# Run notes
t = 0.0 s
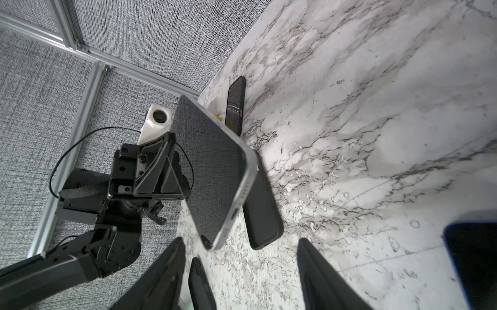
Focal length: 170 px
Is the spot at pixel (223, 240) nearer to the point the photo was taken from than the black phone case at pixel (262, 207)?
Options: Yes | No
Yes
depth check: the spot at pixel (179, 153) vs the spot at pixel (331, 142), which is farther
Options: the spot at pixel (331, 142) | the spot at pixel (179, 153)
the spot at pixel (331, 142)
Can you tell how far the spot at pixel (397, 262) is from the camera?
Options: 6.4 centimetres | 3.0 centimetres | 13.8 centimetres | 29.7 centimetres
13.8 centimetres
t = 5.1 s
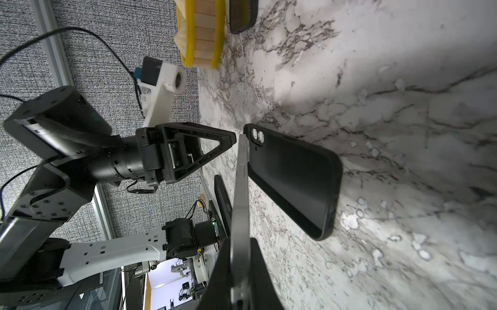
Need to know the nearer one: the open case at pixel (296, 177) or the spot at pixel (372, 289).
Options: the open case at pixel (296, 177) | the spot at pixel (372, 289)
the spot at pixel (372, 289)
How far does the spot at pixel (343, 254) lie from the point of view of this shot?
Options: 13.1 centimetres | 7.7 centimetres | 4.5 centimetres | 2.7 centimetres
13.1 centimetres
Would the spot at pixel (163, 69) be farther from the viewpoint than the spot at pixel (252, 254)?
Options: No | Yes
Yes
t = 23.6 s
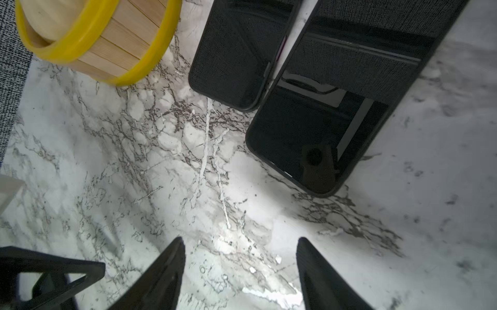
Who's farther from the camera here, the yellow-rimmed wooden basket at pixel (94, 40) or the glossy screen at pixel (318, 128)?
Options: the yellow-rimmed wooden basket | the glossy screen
the yellow-rimmed wooden basket
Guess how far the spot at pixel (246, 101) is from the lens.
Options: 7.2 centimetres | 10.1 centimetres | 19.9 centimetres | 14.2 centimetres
14.2 centimetres
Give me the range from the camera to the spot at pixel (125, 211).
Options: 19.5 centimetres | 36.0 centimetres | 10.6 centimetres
19.5 centimetres
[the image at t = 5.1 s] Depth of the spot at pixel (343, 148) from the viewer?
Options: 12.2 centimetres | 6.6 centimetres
12.2 centimetres
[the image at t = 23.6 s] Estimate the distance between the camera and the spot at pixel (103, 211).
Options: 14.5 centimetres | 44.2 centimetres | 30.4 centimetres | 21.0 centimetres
21.0 centimetres
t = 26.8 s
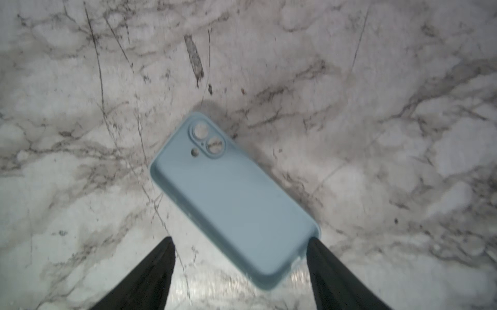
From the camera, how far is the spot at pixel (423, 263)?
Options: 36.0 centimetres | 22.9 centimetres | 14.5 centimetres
14.5 centimetres
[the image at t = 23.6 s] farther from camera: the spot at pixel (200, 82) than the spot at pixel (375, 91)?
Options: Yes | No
Yes
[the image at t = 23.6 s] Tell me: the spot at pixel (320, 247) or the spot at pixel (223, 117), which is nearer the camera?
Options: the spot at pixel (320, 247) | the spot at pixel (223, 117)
the spot at pixel (320, 247)
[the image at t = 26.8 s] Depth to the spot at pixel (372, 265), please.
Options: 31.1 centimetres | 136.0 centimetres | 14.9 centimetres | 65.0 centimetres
14.9 centimetres
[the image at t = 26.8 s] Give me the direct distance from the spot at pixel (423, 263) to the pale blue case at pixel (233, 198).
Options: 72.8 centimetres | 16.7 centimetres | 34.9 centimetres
16.7 centimetres
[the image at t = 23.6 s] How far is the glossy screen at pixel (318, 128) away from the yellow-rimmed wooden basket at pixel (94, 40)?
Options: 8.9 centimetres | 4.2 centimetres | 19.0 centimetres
19.0 centimetres
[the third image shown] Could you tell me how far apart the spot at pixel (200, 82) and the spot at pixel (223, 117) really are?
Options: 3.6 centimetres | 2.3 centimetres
3.6 centimetres
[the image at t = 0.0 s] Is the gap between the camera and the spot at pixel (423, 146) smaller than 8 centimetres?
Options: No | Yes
No
